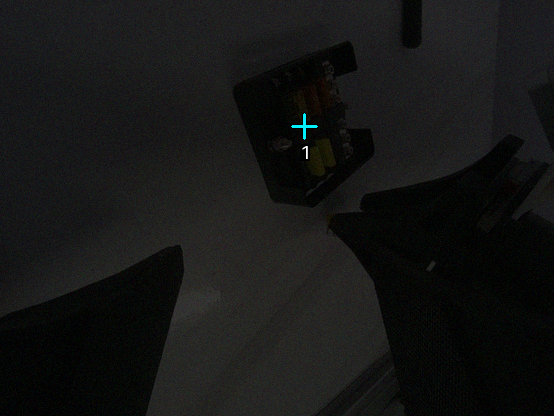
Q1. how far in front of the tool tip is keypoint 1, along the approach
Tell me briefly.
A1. Something like 97 millimeters.

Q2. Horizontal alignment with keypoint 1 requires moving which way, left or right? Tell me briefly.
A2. Easy: right.

